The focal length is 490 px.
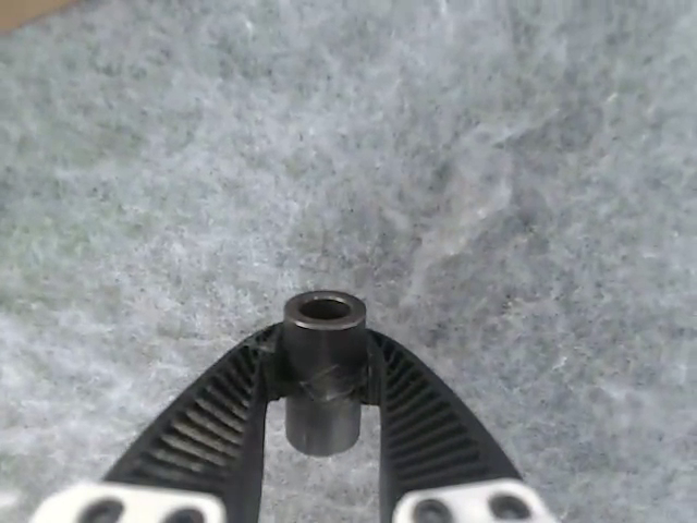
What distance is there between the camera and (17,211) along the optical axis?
13.1 centimetres

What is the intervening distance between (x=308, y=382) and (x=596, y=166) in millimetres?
93

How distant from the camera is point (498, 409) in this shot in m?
0.14

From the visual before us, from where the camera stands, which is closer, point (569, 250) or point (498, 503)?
point (498, 503)

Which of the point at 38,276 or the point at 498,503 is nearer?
the point at 498,503

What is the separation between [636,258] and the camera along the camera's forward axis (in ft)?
0.44

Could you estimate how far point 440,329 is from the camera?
0.14m

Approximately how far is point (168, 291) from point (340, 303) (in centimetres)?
5.1

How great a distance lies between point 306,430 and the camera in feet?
0.38

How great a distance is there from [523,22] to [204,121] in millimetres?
85

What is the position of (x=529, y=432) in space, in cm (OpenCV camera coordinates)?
(4.9, 4.9, 14.1)

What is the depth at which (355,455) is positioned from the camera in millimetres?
144

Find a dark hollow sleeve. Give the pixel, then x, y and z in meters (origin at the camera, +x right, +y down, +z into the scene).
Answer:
(323, 360), at (-0.008, 0.022, 0.108)

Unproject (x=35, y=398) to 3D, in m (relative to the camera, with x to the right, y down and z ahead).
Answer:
(-0.092, 0.039, 0.139)

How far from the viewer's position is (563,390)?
0.458ft

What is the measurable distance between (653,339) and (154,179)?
0.471 ft

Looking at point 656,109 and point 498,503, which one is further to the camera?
point 656,109

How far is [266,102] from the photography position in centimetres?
12.8
